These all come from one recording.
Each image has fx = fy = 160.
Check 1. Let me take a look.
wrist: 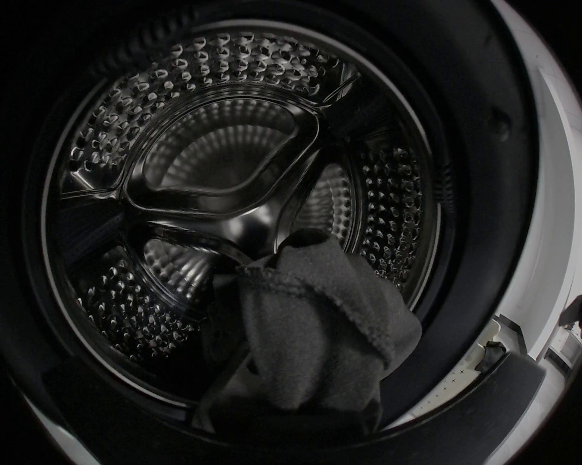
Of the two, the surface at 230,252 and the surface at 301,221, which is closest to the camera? The surface at 230,252.
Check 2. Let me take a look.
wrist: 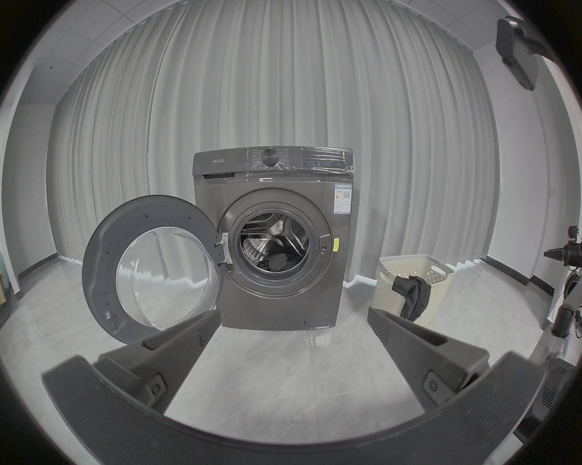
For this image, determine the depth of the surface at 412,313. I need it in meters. 0.502 m.
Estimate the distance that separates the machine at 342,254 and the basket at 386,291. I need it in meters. 0.312 m.
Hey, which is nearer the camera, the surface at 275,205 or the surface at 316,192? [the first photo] The surface at 275,205.
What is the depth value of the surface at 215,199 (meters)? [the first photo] 0.240 m.
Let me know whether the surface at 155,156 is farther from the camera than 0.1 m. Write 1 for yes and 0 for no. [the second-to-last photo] 1
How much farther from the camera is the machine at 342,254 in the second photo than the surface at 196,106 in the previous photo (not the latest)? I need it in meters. 0.400 m.
